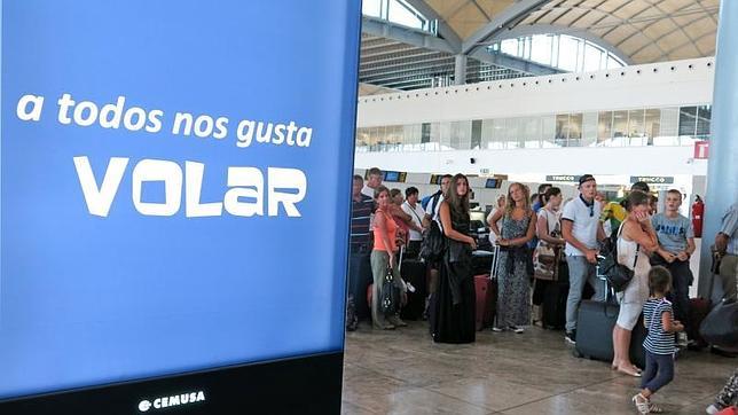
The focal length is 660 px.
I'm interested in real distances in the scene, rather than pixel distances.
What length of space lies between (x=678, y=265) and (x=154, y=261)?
23.0 ft

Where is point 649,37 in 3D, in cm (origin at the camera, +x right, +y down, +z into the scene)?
(1747, -1061, 4084)

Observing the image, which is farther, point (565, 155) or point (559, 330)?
point (565, 155)

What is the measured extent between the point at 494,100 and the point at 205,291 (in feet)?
93.6

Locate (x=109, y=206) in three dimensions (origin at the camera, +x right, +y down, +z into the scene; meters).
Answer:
(-0.43, 0.00, 1.09)

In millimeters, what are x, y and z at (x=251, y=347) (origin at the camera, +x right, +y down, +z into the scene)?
(-234, 280, 1308)

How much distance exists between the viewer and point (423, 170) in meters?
32.6

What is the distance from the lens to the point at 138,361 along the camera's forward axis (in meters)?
1.17

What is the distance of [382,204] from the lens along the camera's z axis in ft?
23.4

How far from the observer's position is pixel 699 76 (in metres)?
22.5

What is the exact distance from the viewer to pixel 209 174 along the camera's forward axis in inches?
47.3

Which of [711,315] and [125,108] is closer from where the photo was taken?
[125,108]

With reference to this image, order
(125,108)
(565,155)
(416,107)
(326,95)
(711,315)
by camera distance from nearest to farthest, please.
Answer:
1. (125,108)
2. (326,95)
3. (711,315)
4. (565,155)
5. (416,107)

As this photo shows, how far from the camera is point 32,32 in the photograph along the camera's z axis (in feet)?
3.26

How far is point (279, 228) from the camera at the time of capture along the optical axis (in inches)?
51.1

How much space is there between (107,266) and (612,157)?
2590 centimetres

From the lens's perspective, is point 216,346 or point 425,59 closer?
point 216,346

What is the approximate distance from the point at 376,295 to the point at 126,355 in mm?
6137

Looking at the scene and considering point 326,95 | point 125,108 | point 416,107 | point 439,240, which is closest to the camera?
point 125,108

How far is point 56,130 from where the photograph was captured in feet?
3.35

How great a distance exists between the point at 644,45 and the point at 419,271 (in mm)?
39608

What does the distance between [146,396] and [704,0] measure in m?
39.6

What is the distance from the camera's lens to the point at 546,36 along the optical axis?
131ft
